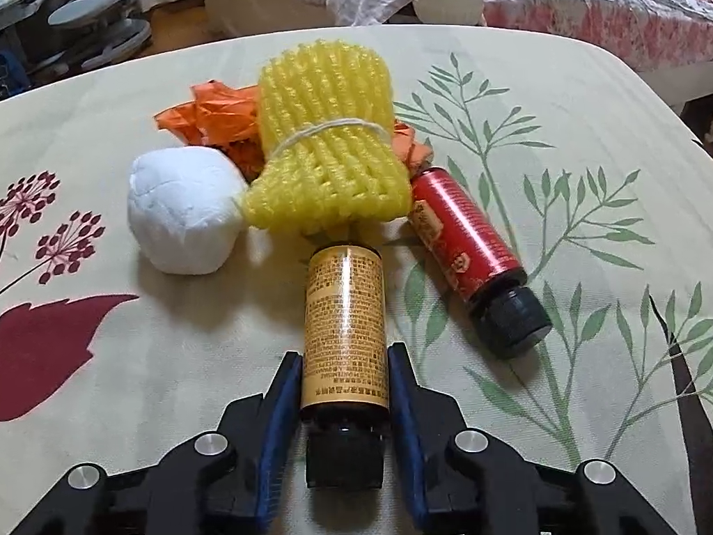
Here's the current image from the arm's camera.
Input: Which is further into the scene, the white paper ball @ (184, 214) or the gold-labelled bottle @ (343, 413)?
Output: When the white paper ball @ (184, 214) and the gold-labelled bottle @ (343, 413) are compared by camera distance, the farther is the white paper ball.
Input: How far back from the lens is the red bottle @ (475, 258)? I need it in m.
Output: The red bottle @ (475, 258) has a depth from the camera of 0.129 metres.
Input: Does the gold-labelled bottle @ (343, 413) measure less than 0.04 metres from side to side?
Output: Yes
